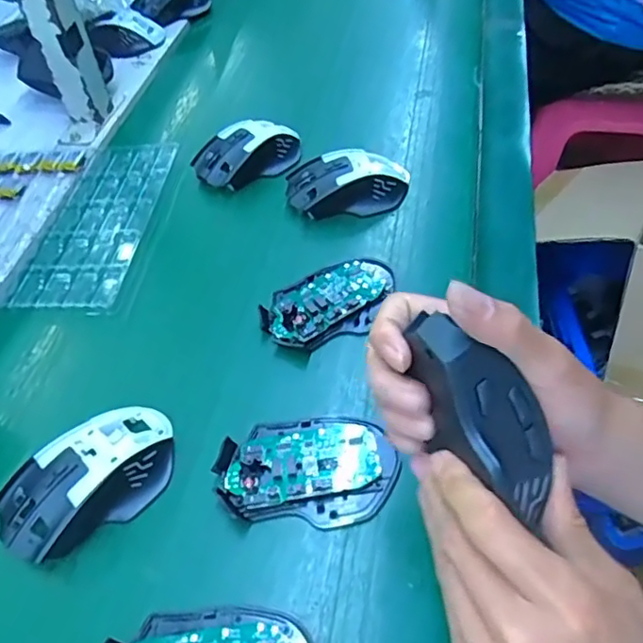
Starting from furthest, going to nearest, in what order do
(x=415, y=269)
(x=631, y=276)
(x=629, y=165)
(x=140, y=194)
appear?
(x=629, y=165), (x=631, y=276), (x=140, y=194), (x=415, y=269)

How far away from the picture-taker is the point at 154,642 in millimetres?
331

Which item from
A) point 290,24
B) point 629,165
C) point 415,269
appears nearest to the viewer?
point 415,269

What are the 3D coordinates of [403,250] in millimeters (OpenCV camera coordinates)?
(71, -62, 515)

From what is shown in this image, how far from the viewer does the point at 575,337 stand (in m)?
0.821

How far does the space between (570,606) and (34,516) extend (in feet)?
0.999

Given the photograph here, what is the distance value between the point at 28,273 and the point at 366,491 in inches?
13.90

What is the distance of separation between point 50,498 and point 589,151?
1167 millimetres

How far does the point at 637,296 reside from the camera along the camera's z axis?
683mm

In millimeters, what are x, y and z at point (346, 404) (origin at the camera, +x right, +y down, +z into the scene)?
(18, 58, 420)

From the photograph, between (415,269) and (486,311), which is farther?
(415,269)

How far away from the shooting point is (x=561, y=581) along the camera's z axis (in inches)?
8.53

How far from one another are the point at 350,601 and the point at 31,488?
0.673 feet

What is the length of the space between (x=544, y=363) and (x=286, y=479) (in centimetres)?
19.7

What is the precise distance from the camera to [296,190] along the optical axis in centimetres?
55.4

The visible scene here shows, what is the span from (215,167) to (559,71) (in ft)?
2.506

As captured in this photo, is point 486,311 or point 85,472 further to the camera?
point 85,472

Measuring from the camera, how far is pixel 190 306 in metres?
0.494

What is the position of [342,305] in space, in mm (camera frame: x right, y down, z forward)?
(17, -13, 468)

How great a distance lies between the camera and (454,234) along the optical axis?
53.4cm

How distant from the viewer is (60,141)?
0.661 meters

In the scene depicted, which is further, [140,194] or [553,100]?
[553,100]

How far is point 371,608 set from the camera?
341 millimetres
